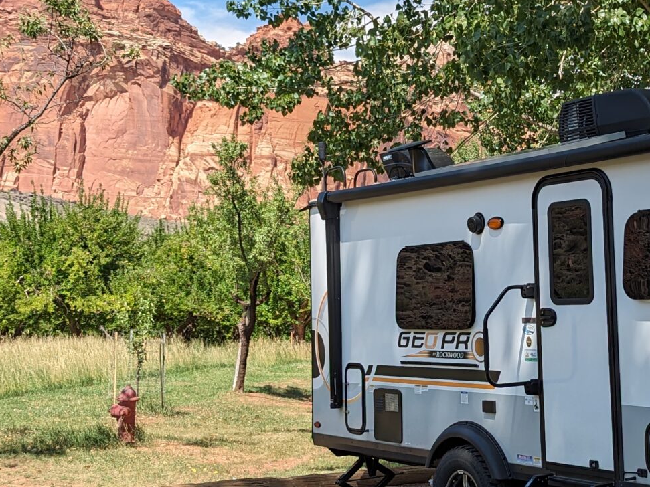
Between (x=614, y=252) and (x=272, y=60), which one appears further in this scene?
(x=272, y=60)

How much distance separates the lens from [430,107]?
19.4 m

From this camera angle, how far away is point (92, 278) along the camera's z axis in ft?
132

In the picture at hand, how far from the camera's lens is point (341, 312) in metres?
9.46

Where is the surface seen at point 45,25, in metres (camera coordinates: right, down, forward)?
(-3.24, -2.55, 13.83)

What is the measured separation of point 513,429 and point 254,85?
32.9ft

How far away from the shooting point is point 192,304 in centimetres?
3799

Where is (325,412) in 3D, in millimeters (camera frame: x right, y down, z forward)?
(13, 1422, 9687)

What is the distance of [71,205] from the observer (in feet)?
152

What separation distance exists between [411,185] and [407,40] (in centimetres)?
927

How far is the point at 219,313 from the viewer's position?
120ft

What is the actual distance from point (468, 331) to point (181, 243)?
33018mm

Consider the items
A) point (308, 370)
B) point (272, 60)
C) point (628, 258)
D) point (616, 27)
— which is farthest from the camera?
point (308, 370)

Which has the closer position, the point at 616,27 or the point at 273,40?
the point at 616,27

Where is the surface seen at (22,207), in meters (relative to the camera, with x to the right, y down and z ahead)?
(-12.51, -1.54, 49.68)

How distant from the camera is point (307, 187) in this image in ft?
57.8

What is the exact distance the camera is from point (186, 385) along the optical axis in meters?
23.2

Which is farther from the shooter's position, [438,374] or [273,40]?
[273,40]

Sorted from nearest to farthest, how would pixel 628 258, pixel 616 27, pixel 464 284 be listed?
1. pixel 628 258
2. pixel 464 284
3. pixel 616 27

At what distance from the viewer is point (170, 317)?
39303mm

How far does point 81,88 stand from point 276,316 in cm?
2326

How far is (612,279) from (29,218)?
37990 millimetres

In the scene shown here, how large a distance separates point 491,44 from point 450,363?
6.04 m
